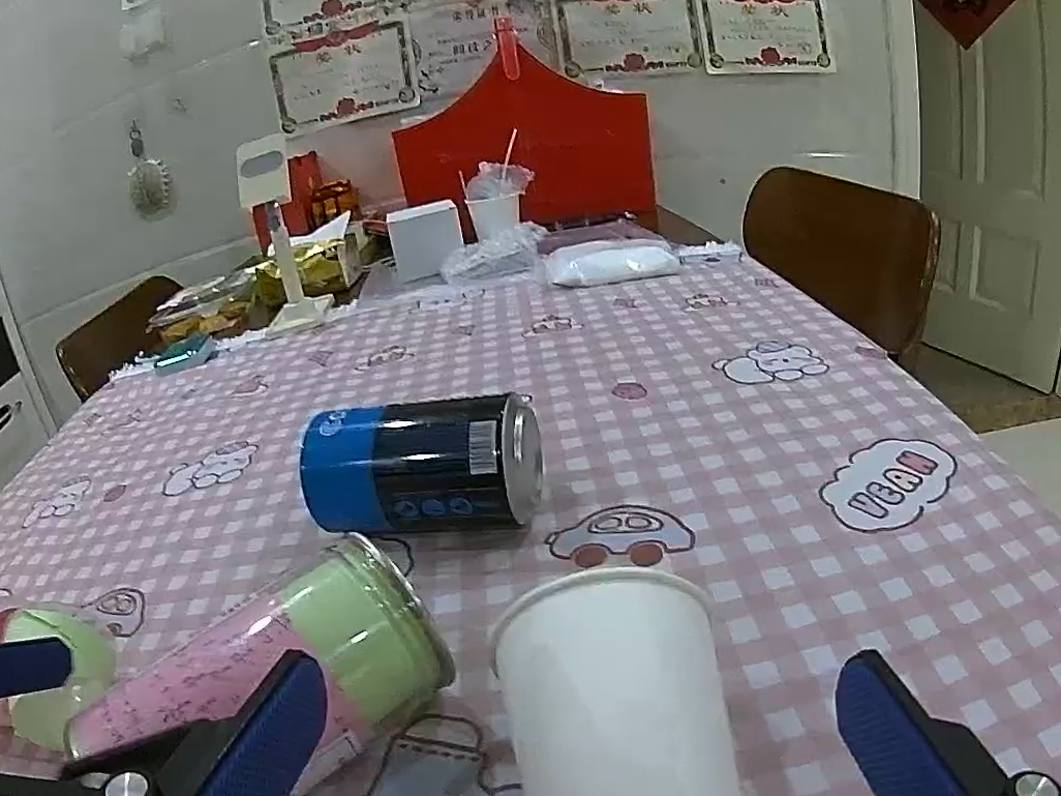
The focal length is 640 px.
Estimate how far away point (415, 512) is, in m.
0.299
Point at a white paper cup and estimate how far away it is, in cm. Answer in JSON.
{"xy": [620, 741], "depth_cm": 14.8}
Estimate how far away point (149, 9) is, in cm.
78.9
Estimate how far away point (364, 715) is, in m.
0.190
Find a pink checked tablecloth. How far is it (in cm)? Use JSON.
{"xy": [841, 467], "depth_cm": 33.0}
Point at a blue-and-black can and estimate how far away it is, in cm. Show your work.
Position in the image: (422, 467)
Edges: (415, 401), (427, 533)
Apparent span = sqrt((427 - 415)^2 + (533 - 401)^2) = 133 px
Physical span ≈ 6.4 cm
Depth = focal length * physical span / apparent span = 640 * 6.4 / 133 = 30.8 cm
